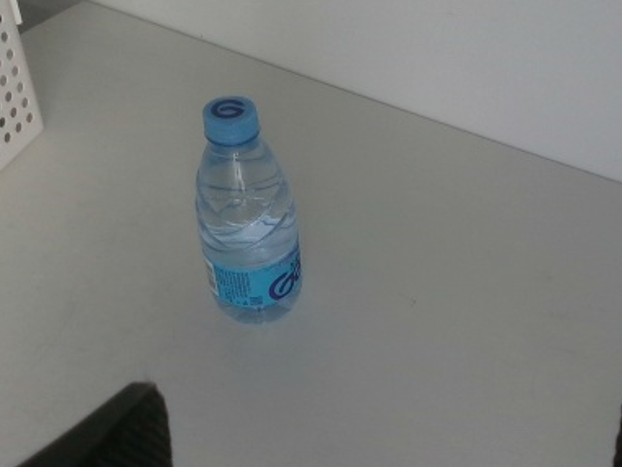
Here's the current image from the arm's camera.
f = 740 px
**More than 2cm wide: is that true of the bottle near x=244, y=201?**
yes

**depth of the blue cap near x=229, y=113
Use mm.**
approx. 432mm

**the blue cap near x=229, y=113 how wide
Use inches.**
approx. 1.2in

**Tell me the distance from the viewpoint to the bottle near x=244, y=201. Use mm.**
approx. 450mm

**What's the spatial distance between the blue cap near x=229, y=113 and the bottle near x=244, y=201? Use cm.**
approx. 5.4cm

